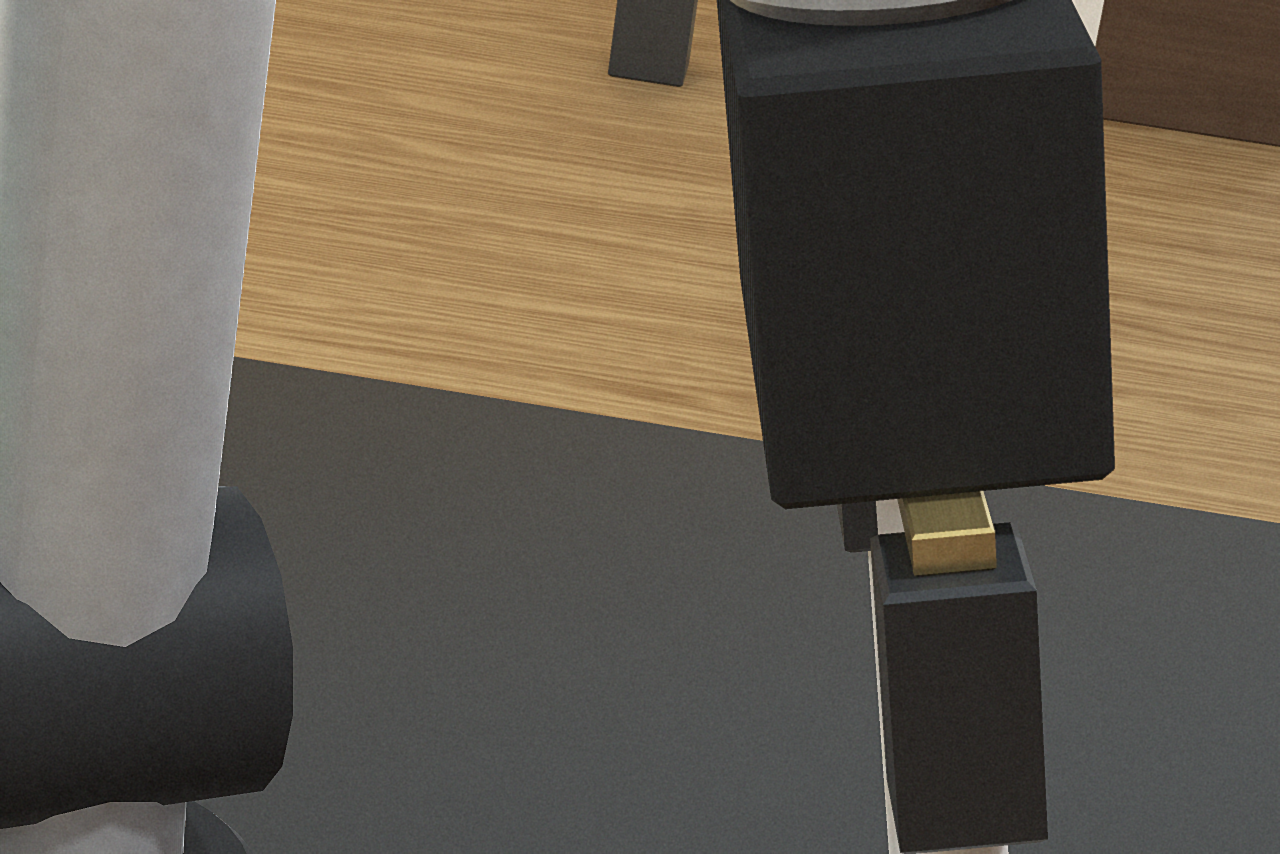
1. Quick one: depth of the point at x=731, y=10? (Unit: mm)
422 mm
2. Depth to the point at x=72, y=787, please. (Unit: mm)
883 mm
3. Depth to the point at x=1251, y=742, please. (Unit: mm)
1173 mm
